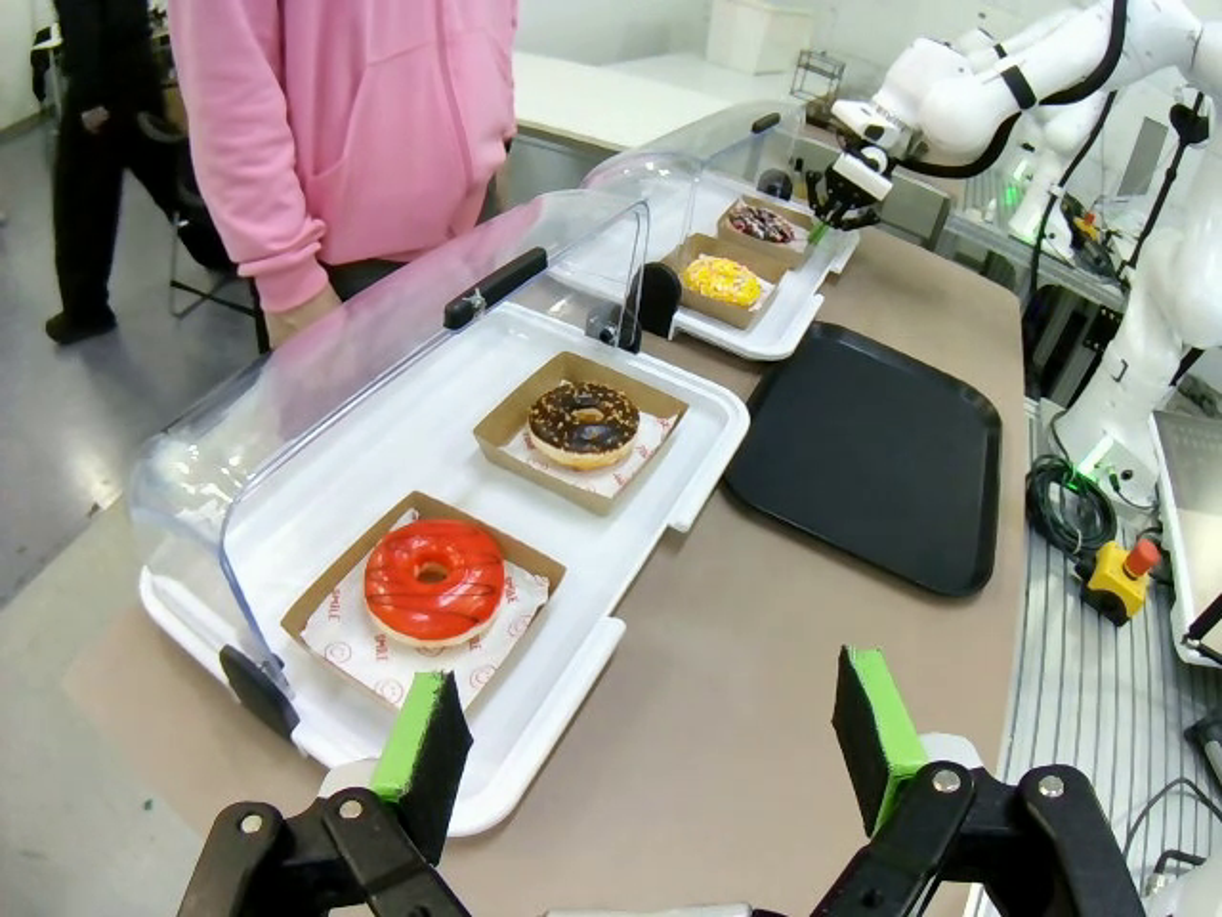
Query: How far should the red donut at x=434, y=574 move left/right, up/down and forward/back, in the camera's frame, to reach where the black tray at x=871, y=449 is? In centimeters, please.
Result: 36.0 centimeters right, 9.4 centimeters up, 20.2 centimeters forward.
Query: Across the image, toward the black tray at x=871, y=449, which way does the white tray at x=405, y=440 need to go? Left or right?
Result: Right.
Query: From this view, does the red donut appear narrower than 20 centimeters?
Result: Yep.
